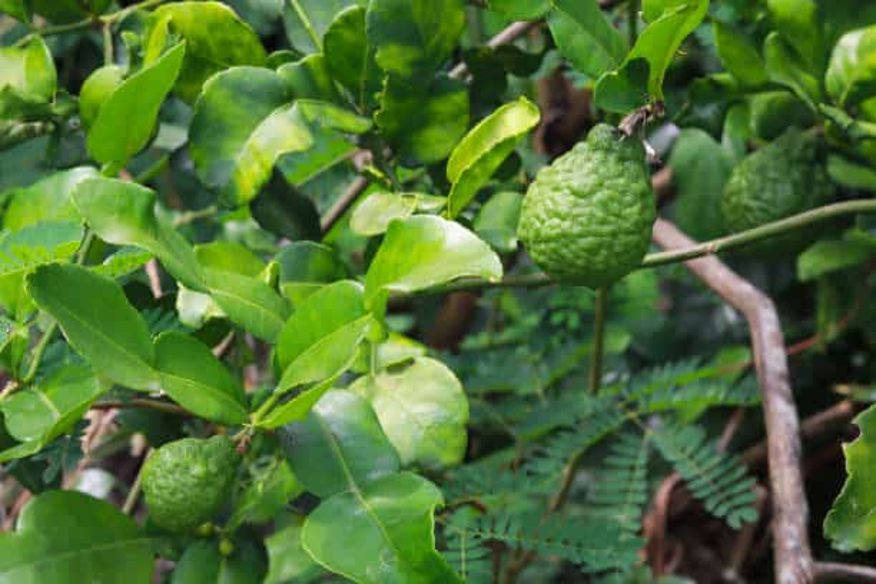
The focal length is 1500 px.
1. Judging by the image, how wide do you think the bumpy green lime at x=590, y=211 is, in cm? Leave out the unit.
5
2. depth of the bumpy green lime at x=590, y=211
(Unit: cm) Leave out the unit.
58
